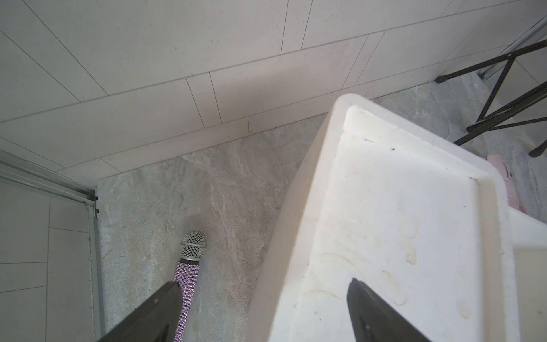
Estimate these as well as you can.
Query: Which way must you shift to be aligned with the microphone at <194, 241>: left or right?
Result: left
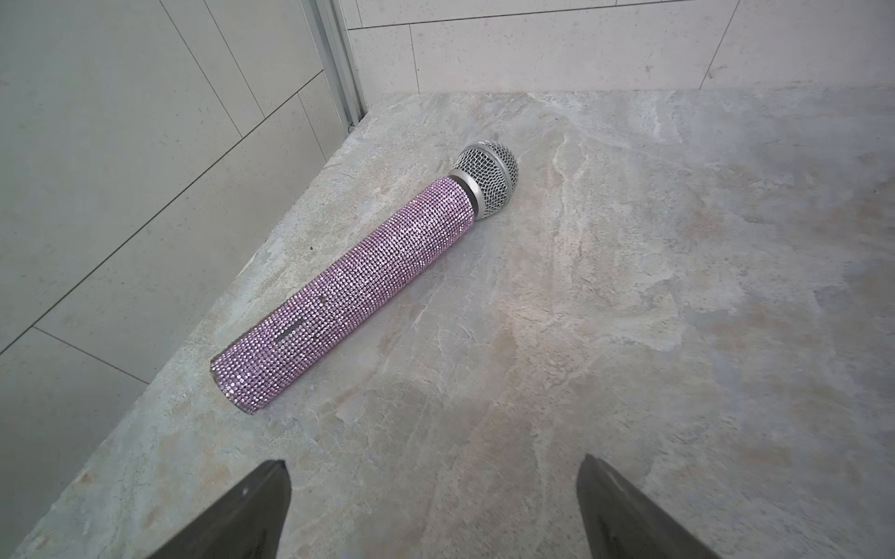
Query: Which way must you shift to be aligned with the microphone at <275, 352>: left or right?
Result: left
